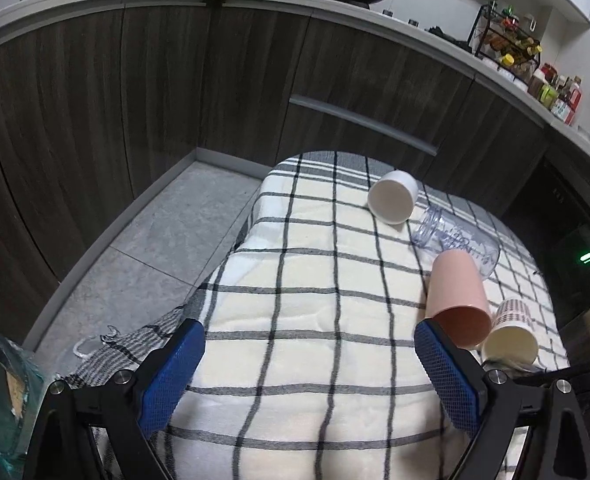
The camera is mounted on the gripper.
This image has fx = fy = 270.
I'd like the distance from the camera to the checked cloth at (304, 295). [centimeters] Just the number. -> 26.7
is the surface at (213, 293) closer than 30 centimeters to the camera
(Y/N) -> Y
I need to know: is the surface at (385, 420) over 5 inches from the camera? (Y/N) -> Y
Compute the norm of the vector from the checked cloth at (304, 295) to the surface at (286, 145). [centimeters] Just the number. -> 91.8
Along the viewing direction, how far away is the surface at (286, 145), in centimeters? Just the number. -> 106.7
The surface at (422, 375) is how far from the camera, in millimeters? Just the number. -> 226
